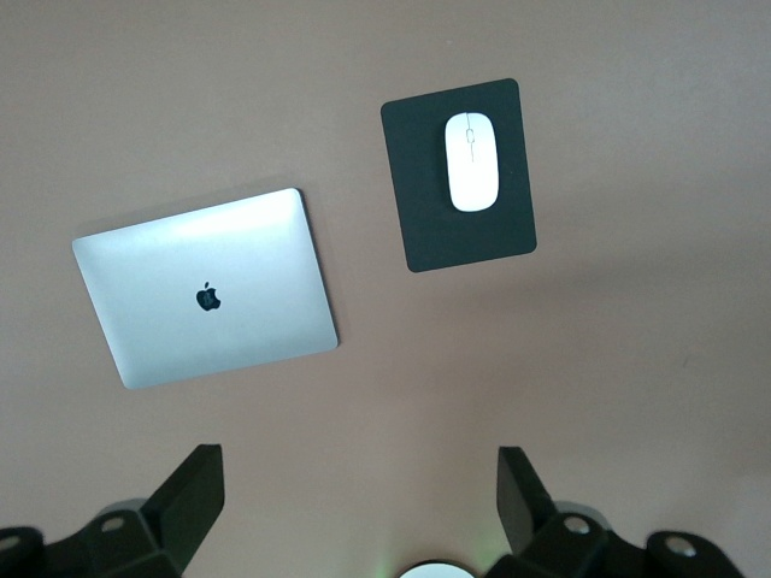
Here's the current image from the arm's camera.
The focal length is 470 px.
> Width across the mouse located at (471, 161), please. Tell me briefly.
5.8 centimeters, roughly.
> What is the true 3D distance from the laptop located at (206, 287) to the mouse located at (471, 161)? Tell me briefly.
Around 36.7 centimeters.
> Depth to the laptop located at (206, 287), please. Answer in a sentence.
It's 60.1 centimeters away.
